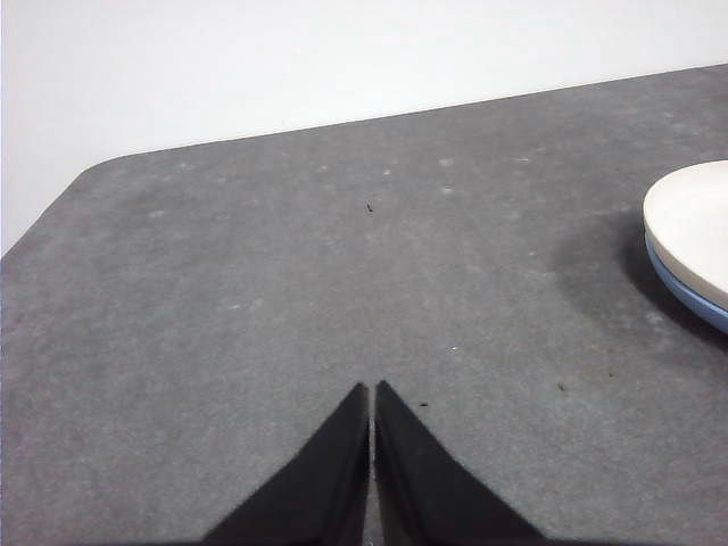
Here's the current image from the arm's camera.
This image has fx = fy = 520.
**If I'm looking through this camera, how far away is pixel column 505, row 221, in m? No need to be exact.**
Roughly 0.43 m.

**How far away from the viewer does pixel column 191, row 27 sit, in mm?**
Looks like 620 mm.

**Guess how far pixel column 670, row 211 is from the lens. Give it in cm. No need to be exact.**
Looks like 35 cm.

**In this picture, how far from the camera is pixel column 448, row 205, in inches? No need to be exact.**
Looks like 18 in.

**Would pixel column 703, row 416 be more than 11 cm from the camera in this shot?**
Yes

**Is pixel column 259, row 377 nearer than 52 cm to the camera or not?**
Yes

